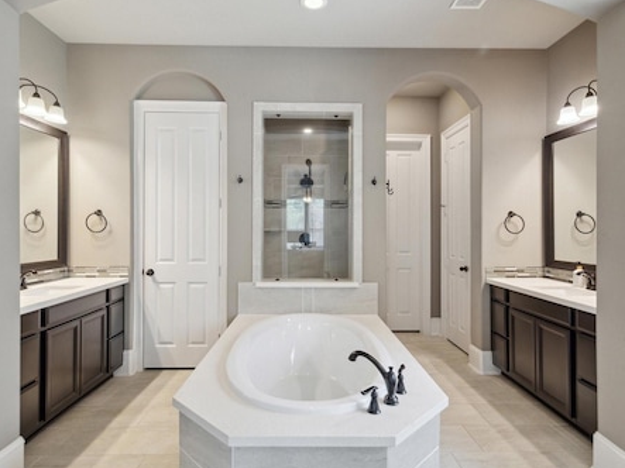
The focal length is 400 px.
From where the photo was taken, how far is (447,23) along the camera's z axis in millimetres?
2998

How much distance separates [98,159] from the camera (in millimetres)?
3406

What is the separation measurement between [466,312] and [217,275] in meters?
2.36

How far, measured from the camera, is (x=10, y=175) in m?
1.97

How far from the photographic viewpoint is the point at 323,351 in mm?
2922

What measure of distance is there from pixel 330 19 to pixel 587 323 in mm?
2615

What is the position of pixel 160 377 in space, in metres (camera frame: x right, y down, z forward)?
(-1.27, 1.19, 3.37)

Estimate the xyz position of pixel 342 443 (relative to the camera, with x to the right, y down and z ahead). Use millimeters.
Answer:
(101, 725, 1416)

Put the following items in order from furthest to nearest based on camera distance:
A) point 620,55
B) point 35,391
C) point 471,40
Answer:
point 471,40, point 35,391, point 620,55

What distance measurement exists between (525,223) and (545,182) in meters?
0.38

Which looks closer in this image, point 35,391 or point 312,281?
point 35,391

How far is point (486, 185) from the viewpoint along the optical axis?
3512mm

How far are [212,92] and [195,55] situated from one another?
319mm

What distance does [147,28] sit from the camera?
309cm

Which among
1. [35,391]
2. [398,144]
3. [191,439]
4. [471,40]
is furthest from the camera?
[398,144]

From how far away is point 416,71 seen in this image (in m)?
3.46

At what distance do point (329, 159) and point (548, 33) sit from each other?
1.99m

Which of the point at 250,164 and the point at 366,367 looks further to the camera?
the point at 250,164

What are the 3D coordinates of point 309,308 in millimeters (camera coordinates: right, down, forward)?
(-27, 615, 3372)

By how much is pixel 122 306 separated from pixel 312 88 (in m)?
2.46

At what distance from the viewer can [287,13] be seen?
2.86 metres

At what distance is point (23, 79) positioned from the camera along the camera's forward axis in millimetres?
2836

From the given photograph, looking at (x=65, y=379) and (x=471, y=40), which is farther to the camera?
(x=471, y=40)
